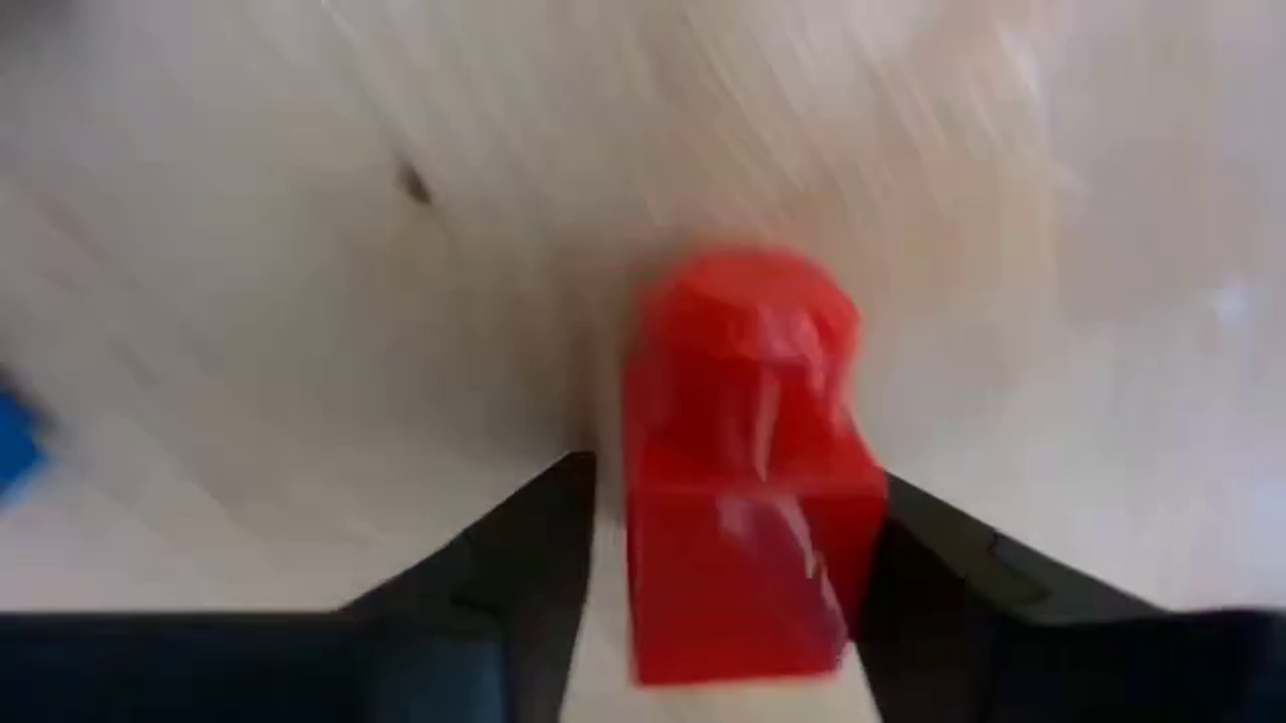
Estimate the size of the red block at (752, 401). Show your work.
Physical span ≈ 5.7 cm
Edge pixels: (748, 249), (761, 675)
Apparent span = sqrt((761 - 748)^2 + (675 - 249)^2) = 426 px
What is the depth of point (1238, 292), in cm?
9.9
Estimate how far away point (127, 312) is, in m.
0.092
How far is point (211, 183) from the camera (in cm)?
8.3
